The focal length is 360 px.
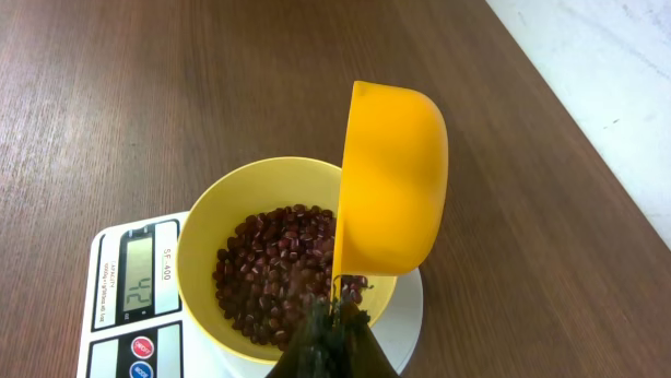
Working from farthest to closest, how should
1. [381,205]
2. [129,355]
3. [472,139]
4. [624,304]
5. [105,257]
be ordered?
[472,139] → [624,304] → [105,257] → [129,355] → [381,205]

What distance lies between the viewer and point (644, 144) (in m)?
0.335

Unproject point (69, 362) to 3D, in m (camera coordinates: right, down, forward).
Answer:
(-0.168, 0.110, 0.224)

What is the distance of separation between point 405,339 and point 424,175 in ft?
0.474

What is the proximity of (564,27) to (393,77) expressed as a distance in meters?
0.203

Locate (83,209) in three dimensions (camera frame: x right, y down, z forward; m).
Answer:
(-0.199, 0.016, 0.279)

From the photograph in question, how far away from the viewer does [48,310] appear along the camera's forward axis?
0.238 metres

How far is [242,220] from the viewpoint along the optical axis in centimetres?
23.2

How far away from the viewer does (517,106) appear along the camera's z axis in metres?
0.409

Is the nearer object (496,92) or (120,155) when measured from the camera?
(120,155)

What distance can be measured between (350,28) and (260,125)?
197mm

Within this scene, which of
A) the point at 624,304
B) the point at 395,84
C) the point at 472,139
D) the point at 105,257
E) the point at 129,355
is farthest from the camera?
the point at 395,84

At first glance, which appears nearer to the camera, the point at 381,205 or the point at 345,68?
the point at 381,205

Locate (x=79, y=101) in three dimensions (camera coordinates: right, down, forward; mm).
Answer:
(-244, -84, 336)

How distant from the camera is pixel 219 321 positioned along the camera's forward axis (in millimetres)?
192

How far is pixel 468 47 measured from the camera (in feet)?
1.503

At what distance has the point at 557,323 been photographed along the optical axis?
0.903 feet

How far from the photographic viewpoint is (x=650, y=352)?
0.273 m

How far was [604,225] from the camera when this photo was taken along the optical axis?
0.332 m

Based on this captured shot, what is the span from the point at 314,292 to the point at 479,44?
1.350 ft

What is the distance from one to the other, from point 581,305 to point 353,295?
0.204 metres

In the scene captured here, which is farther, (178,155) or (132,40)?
(132,40)

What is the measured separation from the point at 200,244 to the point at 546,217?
30.2 centimetres
